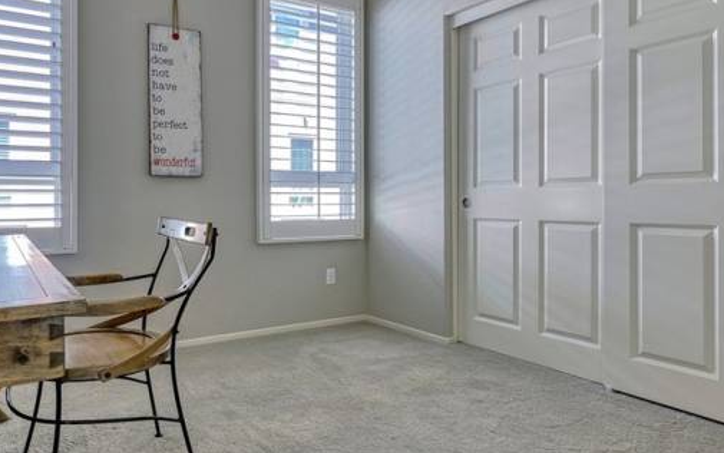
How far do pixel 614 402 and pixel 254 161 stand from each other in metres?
2.48

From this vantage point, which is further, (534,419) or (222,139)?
(222,139)

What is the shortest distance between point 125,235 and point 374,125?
2037mm

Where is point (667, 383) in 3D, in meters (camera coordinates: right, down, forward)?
(1.35, 0.70, 2.59)

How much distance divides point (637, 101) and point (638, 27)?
0.34 meters

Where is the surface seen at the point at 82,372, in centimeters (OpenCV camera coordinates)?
(-79, 41, 140)

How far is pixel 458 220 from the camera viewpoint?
3.58 m

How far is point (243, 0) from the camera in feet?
11.4

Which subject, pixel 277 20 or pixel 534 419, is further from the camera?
pixel 277 20

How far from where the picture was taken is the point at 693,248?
250 cm

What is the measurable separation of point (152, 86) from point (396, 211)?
75.1 inches

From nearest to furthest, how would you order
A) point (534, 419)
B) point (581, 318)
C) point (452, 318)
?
point (534, 419) → point (581, 318) → point (452, 318)

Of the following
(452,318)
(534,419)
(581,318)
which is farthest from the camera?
(452,318)

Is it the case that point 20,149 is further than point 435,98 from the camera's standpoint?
No

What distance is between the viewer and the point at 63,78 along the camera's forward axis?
278 cm

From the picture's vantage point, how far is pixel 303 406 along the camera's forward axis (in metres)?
2.41

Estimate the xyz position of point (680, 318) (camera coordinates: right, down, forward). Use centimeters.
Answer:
(139, 40, 255)

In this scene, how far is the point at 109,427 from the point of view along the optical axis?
206 centimetres

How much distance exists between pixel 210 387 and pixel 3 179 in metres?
1.59

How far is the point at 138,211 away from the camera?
10.2 ft

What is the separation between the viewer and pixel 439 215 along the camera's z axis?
3.58 m

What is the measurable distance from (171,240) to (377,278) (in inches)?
85.2

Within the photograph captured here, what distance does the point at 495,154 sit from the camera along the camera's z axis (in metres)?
3.36
